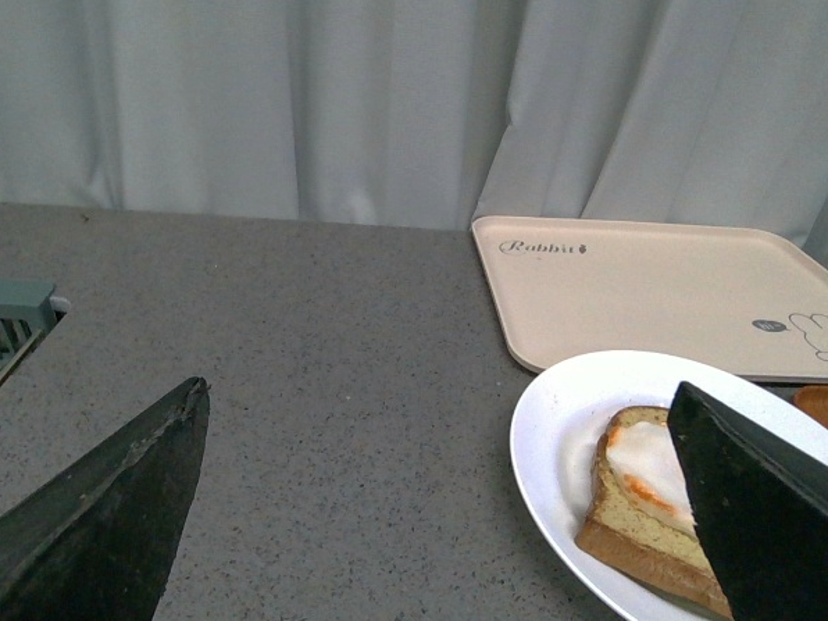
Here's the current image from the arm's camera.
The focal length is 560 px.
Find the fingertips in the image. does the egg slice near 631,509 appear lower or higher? lower
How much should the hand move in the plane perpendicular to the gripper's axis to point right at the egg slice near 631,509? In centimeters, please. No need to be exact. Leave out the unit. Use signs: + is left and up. -13, -19
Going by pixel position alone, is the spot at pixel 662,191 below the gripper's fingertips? no
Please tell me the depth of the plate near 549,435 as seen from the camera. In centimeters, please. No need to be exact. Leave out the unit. 37
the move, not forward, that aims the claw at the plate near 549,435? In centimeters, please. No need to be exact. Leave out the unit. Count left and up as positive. -10, -20
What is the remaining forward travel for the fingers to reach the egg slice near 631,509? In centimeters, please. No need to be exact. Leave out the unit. 12
